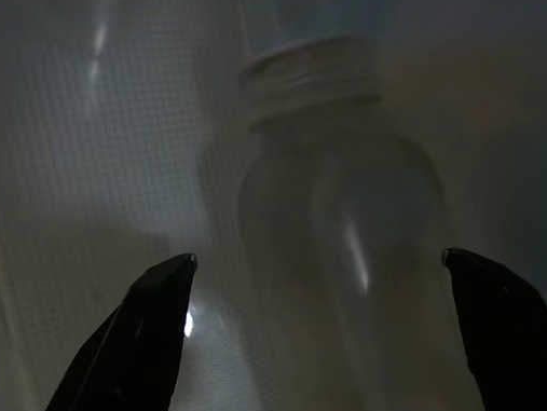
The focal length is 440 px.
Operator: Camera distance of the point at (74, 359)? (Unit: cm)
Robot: 7.4 cm
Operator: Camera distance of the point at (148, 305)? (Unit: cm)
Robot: 8.3 cm
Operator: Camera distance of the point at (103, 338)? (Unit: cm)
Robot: 7.7 cm
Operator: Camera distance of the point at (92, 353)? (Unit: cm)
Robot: 7.5 cm
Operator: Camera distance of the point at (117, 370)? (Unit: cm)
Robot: 7.1 cm
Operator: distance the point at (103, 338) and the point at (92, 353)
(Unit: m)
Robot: 0.003 m
